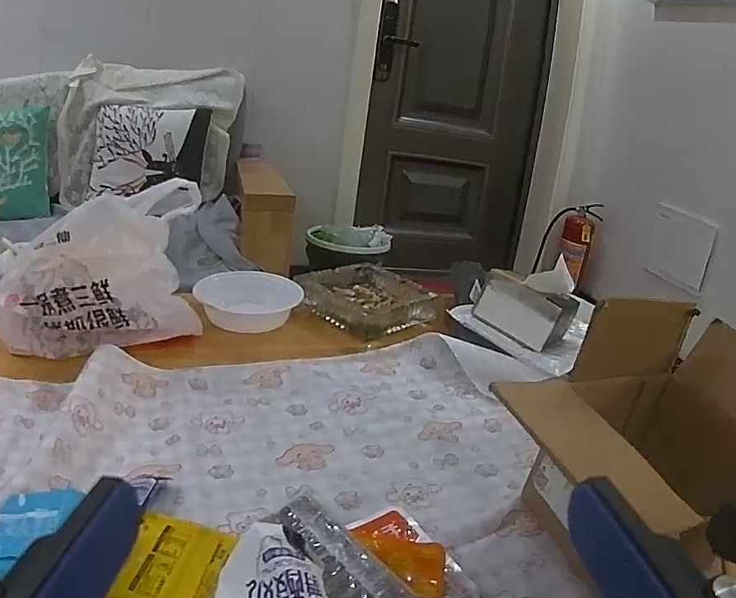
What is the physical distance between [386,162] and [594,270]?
1054 millimetres

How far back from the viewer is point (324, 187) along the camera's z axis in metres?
1.924

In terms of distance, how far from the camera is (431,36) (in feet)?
6.589

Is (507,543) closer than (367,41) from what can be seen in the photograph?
Yes

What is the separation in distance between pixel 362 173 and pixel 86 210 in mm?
1784

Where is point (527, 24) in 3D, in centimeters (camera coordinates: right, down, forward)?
(75.9, -131.8, 209.2)

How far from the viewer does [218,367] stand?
52.8 cm

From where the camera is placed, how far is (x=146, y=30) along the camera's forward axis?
4.885 ft

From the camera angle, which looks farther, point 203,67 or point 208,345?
point 203,67

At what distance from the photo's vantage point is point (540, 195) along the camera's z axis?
231.1 cm

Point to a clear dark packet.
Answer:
(349, 568)

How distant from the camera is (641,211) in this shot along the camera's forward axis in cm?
187.4

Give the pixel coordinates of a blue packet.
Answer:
[25,531]

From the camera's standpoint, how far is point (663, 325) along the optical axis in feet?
1.197

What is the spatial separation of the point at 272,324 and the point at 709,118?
1.787 meters

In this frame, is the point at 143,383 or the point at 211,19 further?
the point at 211,19

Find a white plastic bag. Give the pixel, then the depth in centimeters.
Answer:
(91, 286), 45.1 centimeters

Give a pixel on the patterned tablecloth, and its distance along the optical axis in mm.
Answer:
[274, 410], 474 mm

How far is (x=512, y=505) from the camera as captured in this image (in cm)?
38.6

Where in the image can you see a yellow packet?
(170, 572)

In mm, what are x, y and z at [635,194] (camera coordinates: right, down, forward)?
(1125, -452, 1901)

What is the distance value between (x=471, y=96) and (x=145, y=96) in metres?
1.409
